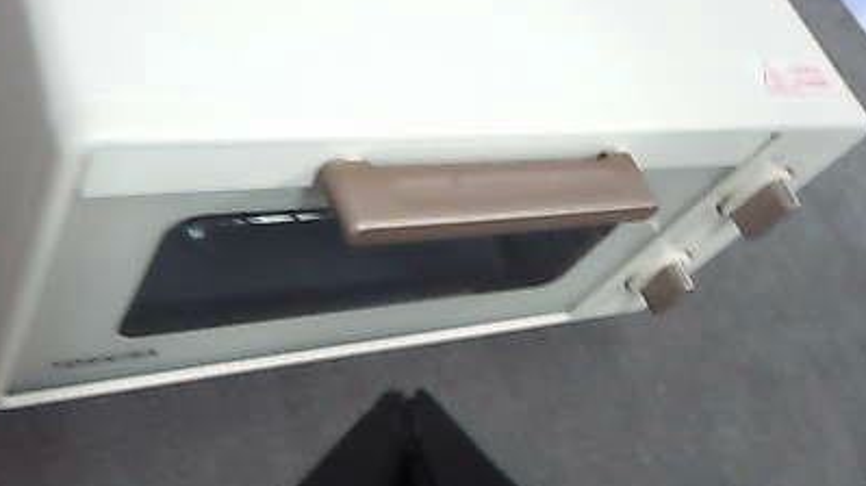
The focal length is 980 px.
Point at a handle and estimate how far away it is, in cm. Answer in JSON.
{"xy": [385, 202], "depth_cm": 31.2}
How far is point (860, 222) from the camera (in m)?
0.780
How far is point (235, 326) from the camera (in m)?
0.410
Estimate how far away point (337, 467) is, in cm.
10.6
